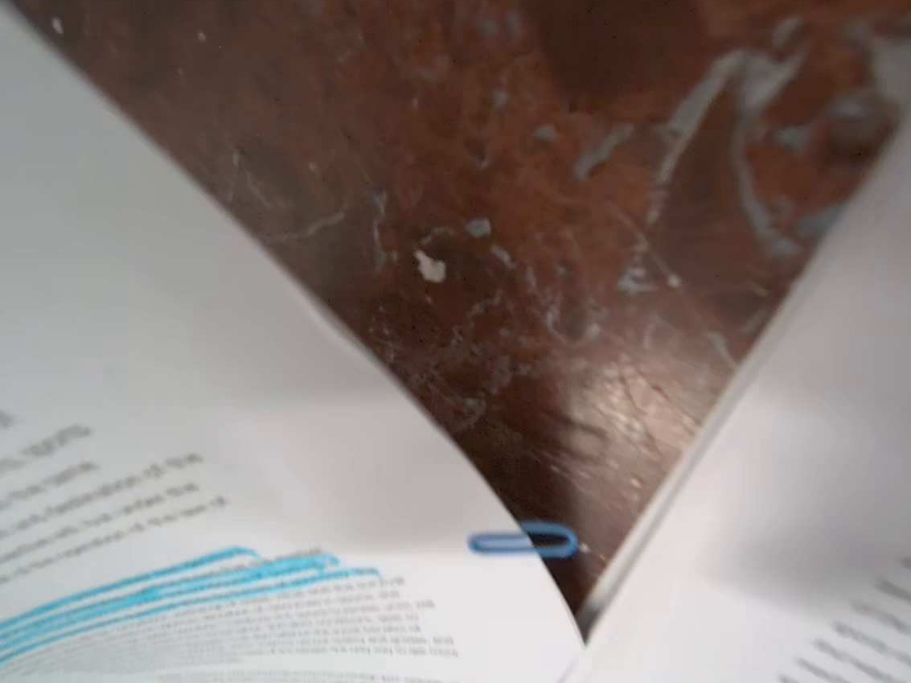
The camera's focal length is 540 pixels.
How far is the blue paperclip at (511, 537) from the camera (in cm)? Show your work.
Actual span ≈ 2.6 cm
Opposite edges: (470, 536), (578, 541)
Span in the image = √((578 − 470)² + (541 − 536)²) = 108 px
Distance = focal length × actual span ÷ span in the image = 540 × 2.6 ÷ 108 = 13.0 cm
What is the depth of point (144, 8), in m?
0.097
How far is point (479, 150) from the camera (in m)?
0.086
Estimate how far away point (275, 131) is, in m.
0.099
